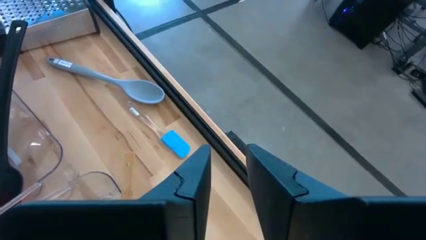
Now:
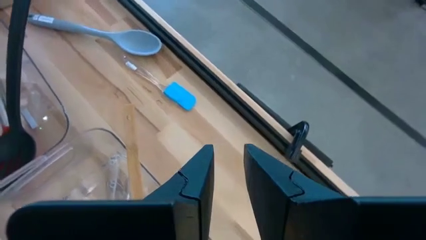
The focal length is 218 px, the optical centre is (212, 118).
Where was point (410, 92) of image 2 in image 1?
[392, 151]
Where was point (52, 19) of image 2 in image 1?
[70, 64]
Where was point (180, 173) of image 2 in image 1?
on the gripper
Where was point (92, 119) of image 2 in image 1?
[90, 157]
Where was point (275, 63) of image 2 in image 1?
[267, 112]
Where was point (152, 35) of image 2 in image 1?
[157, 86]
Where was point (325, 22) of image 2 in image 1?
[314, 79]
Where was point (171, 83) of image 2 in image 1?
[169, 130]
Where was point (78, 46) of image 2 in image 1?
[88, 88]
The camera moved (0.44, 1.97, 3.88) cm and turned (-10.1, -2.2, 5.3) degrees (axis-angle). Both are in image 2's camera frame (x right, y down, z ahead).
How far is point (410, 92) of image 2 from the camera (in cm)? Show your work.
In image 1: (392, 151)
Lens distortion: small
With the camera's turn undone = (392, 151) rotated by (10.1, 2.2, -5.3) degrees = (406, 95)
Shift in x = 406 − 410 = -4 px, too small to triangulate
Estimated depth ≈ 155.4 cm
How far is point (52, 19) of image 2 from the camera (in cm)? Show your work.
In image 1: (70, 64)
Lens distortion: small
With the camera's turn undone = (70, 64) rotated by (10.1, 2.2, -5.3) degrees = (68, 37)
Shift in y = 37 − 19 = 18 px
Pixels from centre = 37 − 118 = -81 px
Depth = (focal length × move down − pixels from centre × move ahead) ÷ shift = (218 × 1.97 − (-81) × 3.88) ÷ 18 = (429.46 − (-314.28)) ÷ 18 = 743.74 ÷ 18 = 41.3 cm
